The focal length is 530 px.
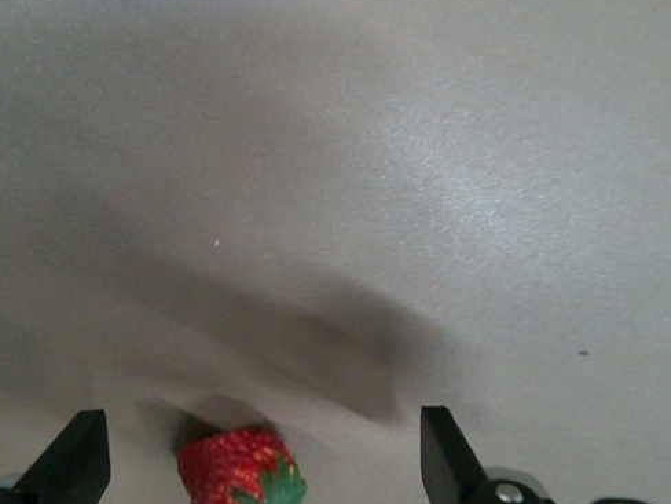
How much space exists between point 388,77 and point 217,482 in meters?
0.118

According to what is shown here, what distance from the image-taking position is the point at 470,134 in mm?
147

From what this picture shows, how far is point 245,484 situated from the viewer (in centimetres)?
14.4

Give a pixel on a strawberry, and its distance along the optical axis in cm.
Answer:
(241, 485), 14.3 cm

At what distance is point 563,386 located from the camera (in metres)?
0.169

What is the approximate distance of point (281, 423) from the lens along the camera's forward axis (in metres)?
0.165

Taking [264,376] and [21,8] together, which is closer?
[21,8]

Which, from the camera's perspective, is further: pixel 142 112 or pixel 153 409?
pixel 153 409

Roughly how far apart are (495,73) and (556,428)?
11.0 cm

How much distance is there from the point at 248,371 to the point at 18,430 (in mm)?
74

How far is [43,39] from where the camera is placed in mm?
131

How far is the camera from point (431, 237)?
15.3 centimetres

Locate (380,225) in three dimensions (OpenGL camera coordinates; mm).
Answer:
(12, 8, -151)

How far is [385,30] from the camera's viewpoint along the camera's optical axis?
0.138 meters

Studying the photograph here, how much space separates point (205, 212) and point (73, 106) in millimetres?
45

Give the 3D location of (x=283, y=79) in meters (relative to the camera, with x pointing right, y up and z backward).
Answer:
(-0.014, 0.046, -0.139)

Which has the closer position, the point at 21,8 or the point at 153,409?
the point at 21,8

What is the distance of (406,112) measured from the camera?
14.4 centimetres
